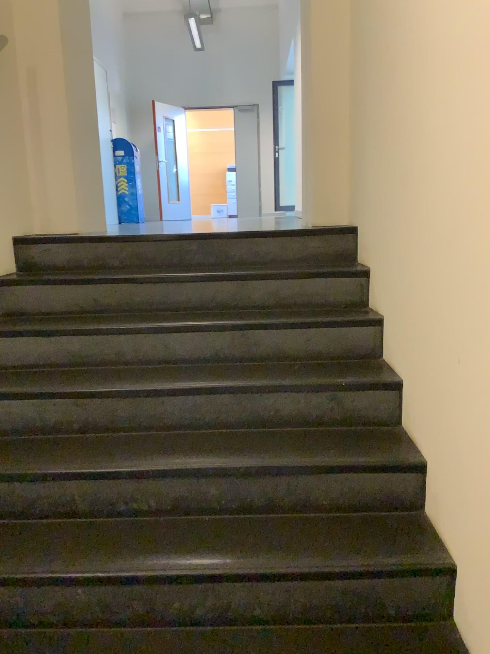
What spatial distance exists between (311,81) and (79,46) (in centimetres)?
129

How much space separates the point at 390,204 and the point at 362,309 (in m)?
0.52

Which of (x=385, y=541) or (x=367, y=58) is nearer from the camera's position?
(x=385, y=541)

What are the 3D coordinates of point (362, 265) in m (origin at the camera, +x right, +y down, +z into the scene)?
(0.55, -0.25, 2.51)

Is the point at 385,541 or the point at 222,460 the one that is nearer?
the point at 385,541

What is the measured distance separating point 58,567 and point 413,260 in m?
1.35

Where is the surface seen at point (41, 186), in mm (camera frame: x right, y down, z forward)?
(-1029, -675, 2762)

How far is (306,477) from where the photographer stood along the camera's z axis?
66.3 inches

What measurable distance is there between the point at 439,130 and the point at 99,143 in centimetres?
237

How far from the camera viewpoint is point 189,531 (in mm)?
1609

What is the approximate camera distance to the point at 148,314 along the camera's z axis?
2.36 metres

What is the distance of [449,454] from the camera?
1439 mm

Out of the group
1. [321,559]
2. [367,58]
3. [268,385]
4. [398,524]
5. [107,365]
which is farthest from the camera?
[367,58]

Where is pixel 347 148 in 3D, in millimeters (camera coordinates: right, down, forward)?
(532, -884, 2811)

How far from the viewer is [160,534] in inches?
63.0

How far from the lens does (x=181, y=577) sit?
1463 mm

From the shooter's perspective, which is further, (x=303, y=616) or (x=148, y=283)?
(x=148, y=283)

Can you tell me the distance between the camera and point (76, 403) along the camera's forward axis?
1.94 m

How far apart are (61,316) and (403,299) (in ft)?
4.71

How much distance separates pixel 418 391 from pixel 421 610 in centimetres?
60

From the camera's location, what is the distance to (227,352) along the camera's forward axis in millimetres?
2166

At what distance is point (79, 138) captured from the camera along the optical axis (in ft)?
9.84

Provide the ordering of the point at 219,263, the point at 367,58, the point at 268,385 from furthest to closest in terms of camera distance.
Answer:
the point at 219,263 > the point at 367,58 > the point at 268,385
